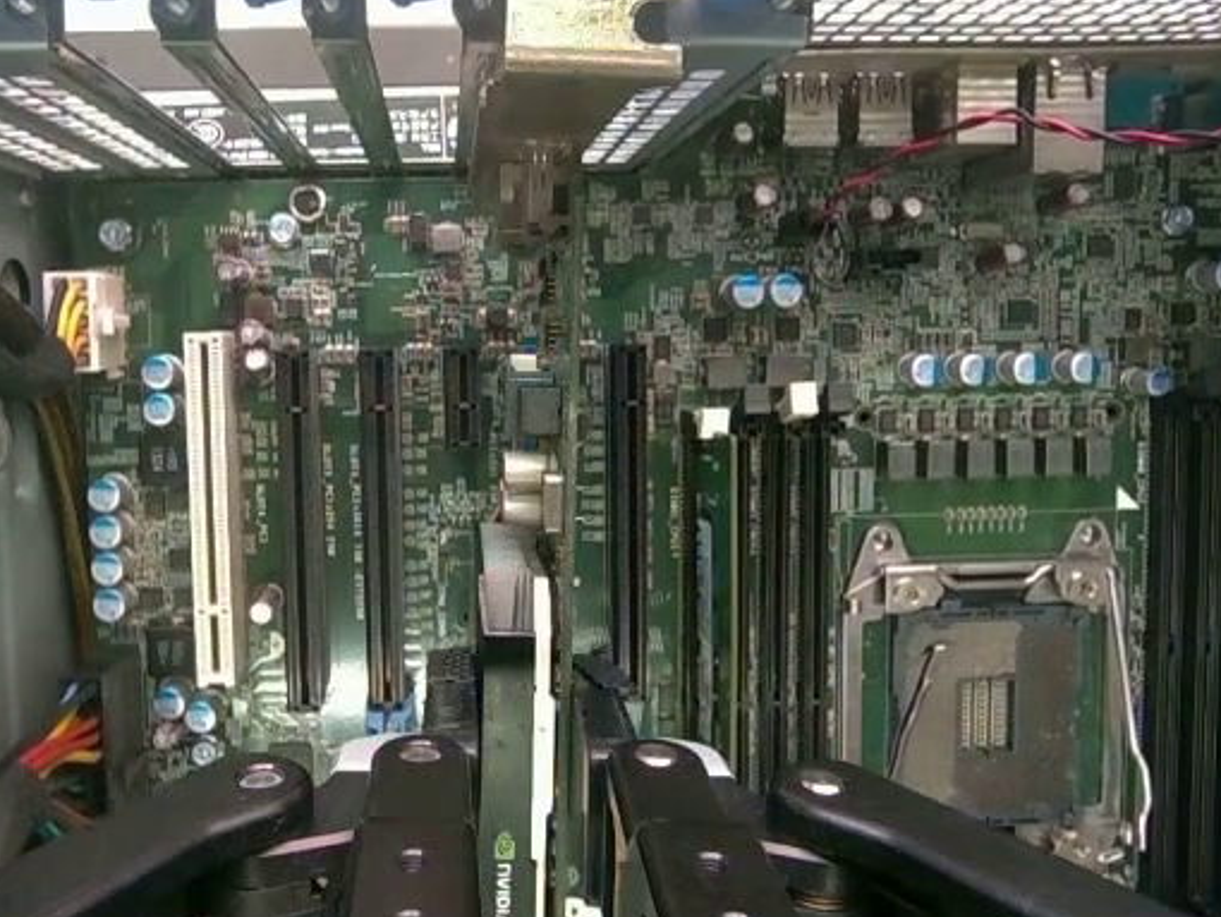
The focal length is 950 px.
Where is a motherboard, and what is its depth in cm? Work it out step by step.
Pixel: (796, 441)
Edge pixels: (102, 573), (1155, 468)
Span in the image = √((1155 − 102)² + (573 − 468)²) = 1058 px
True span ≈ 27.1 cm
Depth = focal length × true span / span in the image = 950 × 27.1 / 1058 = 24.3 cm
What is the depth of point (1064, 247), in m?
0.241
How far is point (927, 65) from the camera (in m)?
0.210
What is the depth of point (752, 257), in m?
0.238
